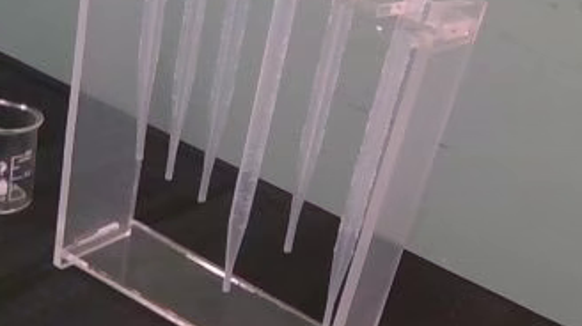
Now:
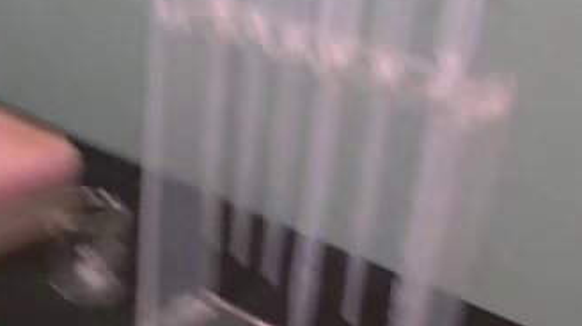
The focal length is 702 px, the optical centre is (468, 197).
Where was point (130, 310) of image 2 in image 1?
[45, 227]
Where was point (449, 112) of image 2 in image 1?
[415, 34]
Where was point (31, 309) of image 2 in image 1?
out of view
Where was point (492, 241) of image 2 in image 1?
[426, 192]
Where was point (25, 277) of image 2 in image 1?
out of view
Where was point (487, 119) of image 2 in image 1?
[454, 46]
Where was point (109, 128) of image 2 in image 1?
[19, 39]
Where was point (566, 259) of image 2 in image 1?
[499, 215]
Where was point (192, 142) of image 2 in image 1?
[125, 46]
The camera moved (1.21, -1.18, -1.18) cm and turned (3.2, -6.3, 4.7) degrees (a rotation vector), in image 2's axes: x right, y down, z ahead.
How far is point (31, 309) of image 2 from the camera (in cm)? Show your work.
Same point in image 1: out of view, so can't triangulate
Depth by eye ≈ 38.2 cm
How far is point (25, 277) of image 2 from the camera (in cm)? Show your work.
Same point in image 1: out of view, so can't triangulate
Depth by eye ≈ 40.4 cm
